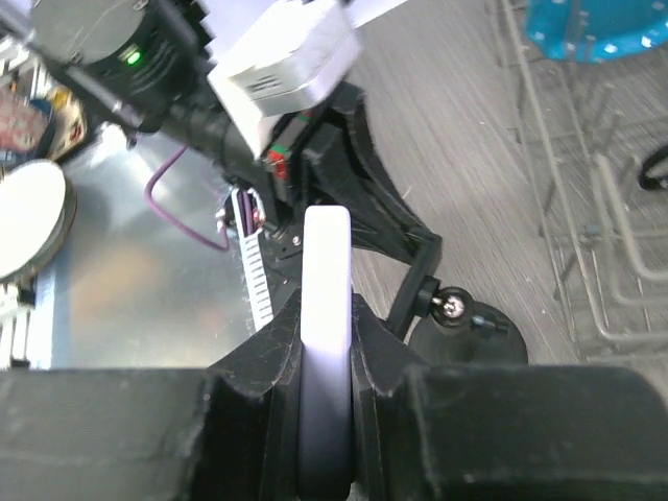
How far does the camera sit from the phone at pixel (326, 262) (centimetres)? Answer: 9.8 cm
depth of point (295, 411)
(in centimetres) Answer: 8.8 cm
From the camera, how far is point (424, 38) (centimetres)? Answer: 57.9 cm
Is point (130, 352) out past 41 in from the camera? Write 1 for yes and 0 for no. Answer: 0
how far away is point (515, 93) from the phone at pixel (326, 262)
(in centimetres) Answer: 49.2 cm
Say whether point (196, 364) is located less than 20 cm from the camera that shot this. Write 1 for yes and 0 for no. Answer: 0
